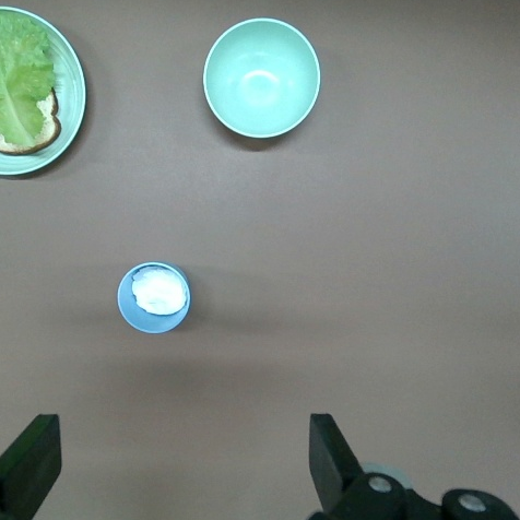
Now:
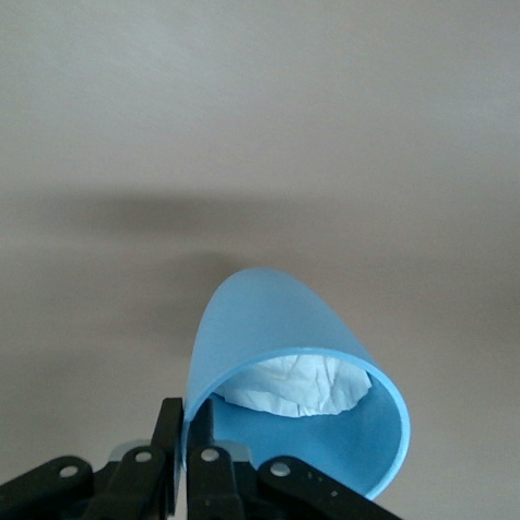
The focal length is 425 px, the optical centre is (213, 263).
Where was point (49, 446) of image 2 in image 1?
[239, 418]
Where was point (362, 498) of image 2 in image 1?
on the gripper
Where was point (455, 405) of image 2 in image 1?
out of view
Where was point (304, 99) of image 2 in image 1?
[407, 197]
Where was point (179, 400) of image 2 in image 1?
on the gripper
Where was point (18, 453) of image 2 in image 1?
[218, 422]
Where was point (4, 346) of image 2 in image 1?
[222, 343]
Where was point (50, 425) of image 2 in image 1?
[242, 402]
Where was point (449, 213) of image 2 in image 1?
[505, 264]
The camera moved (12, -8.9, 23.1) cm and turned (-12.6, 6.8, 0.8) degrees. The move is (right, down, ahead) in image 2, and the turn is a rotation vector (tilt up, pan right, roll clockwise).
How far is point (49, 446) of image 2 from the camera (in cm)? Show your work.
Match in image 1: (239, 418)
Lens distortion: small
Without the rotation = (239, 418) rotated by (12.6, -6.8, -0.8) degrees = (190, 318)
Disparity in x = 190 - 49 = 141 px
Pixels from centre = 190 - 213 = -23 px
Depth = (focal length * move right - pixels from centre * move ahead) / disparity = (425 * 12 - (-23) * 23.1) / 141 = (5100 - (-531.3)) / 141 = 5631.3 / 141 = 39.9 cm
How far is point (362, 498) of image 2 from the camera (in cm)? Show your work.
Match in image 1: it moves with the camera, so can't triangulate
Depth ~ 9.8 cm
